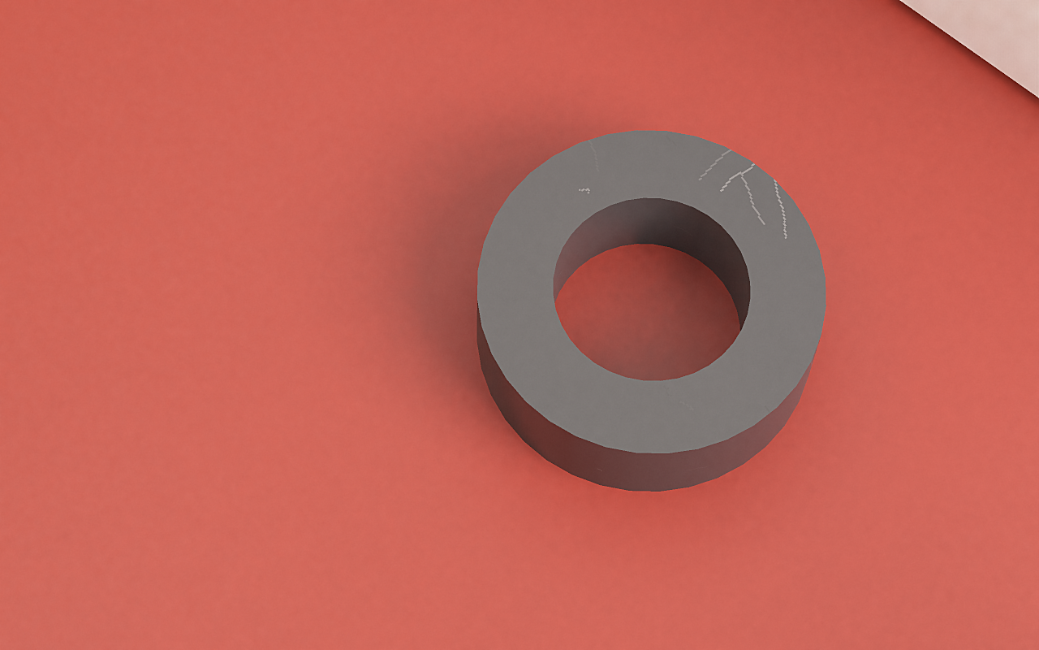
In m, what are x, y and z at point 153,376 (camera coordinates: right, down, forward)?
(-0.061, 0.009, 0.482)

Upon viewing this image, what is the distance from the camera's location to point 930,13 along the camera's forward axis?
0.50 m

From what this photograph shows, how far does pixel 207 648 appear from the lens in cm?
46.5

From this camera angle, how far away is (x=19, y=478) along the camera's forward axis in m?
0.47

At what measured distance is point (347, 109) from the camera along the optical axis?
0.50 m

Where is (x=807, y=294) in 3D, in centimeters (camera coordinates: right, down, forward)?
(4.7, -0.5, 46.8)

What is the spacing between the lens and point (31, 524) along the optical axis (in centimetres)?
47.2

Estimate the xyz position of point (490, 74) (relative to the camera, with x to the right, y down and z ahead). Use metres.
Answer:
(-0.005, -0.043, 0.503)

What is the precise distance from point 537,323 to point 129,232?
0.07 meters

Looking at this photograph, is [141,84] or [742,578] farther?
[141,84]

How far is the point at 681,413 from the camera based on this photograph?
46.1 cm

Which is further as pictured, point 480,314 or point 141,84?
point 141,84

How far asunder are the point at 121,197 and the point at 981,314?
5.79 inches

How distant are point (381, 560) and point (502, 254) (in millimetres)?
53

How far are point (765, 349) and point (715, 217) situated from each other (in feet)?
0.08

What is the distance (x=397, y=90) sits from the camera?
502mm

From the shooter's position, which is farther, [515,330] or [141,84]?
[141,84]

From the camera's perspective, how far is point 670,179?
476 millimetres

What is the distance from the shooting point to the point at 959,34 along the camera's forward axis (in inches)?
19.73

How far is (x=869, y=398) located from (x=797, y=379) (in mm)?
24

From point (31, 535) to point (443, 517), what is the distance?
67 millimetres
